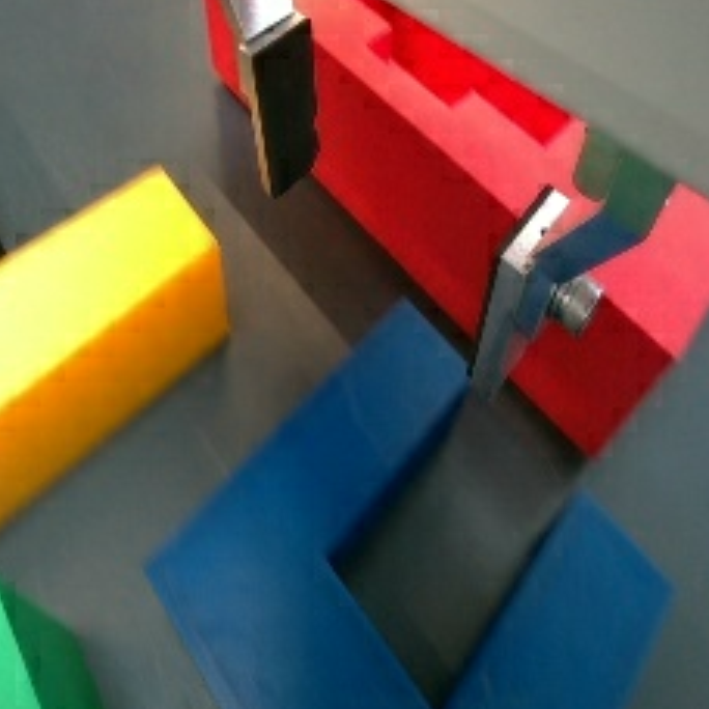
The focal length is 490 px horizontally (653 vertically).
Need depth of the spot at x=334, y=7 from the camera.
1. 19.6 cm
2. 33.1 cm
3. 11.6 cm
1.
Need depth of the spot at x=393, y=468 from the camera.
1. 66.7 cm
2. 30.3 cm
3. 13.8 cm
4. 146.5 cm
3.
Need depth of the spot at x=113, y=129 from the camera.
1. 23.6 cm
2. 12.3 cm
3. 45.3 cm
1.
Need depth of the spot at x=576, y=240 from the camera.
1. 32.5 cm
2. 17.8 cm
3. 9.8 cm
3.
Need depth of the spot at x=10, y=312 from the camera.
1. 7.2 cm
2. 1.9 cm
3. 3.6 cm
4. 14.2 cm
4.
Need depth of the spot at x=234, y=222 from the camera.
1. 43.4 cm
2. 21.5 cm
2.
